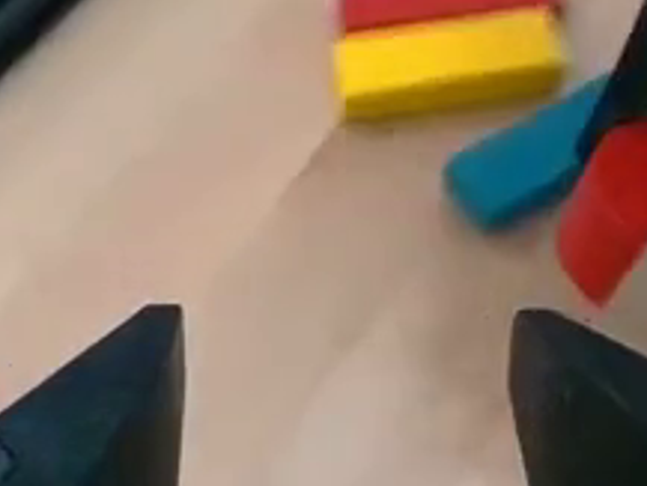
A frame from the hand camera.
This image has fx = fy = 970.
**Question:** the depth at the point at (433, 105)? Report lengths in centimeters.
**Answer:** Roughly 32.5 cm from the viewpoint.

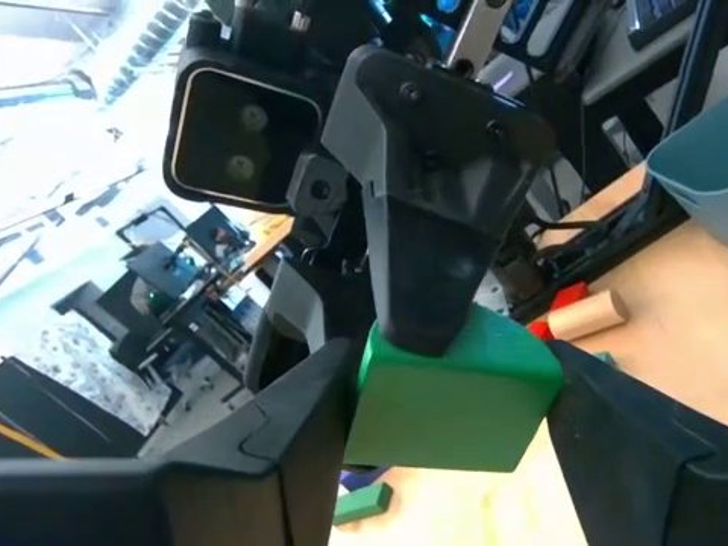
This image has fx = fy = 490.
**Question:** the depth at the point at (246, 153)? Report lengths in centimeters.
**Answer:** Roughly 16.9 cm from the viewpoint.

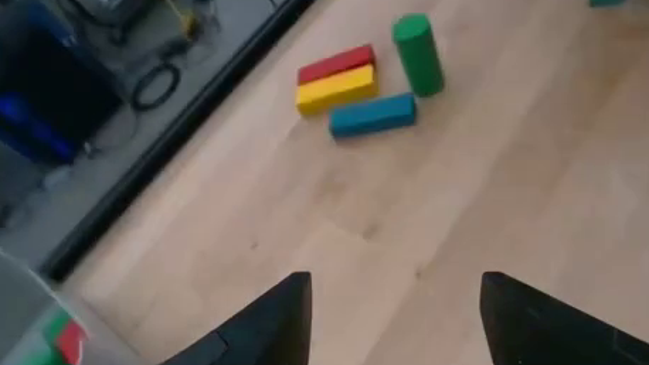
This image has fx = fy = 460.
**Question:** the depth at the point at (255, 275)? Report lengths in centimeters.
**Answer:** Roughly 35.0 cm from the viewpoint.

